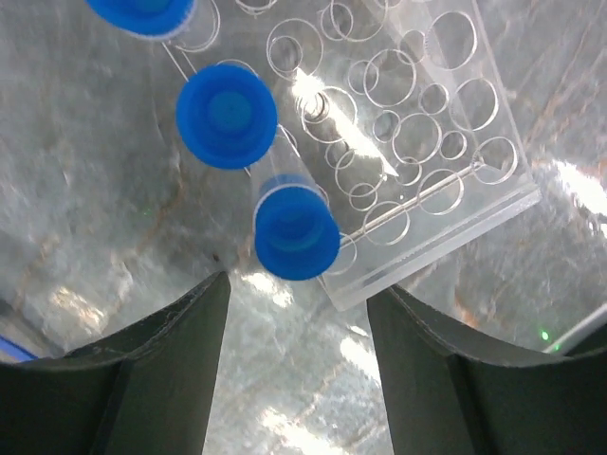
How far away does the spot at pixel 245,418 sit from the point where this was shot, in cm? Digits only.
18.3

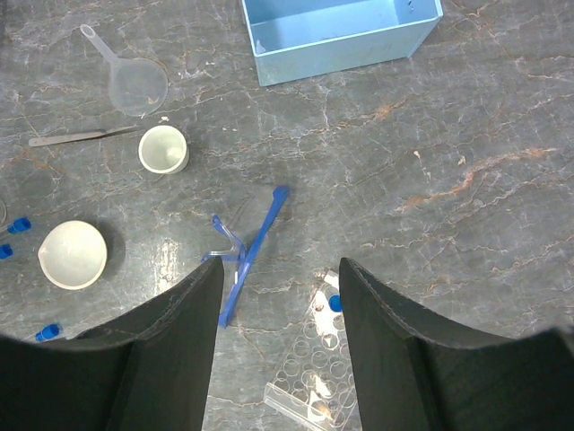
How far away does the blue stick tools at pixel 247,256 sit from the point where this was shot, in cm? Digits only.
34.9

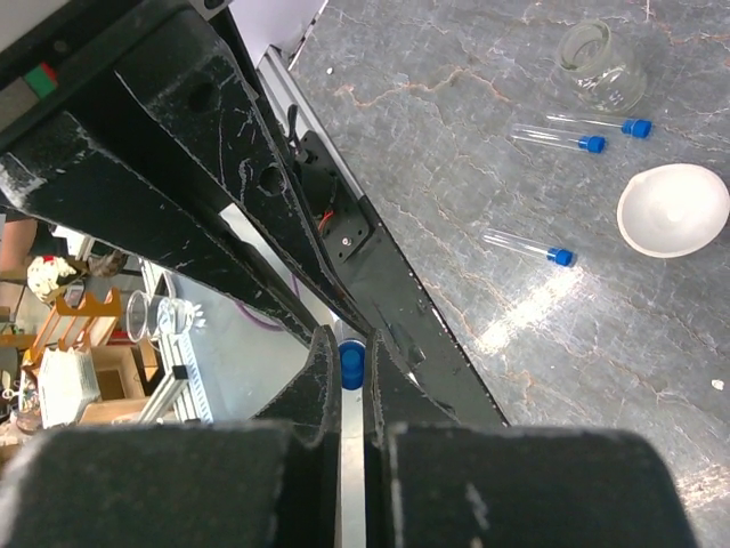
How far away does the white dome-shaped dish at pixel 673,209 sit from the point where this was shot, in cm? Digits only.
31.0

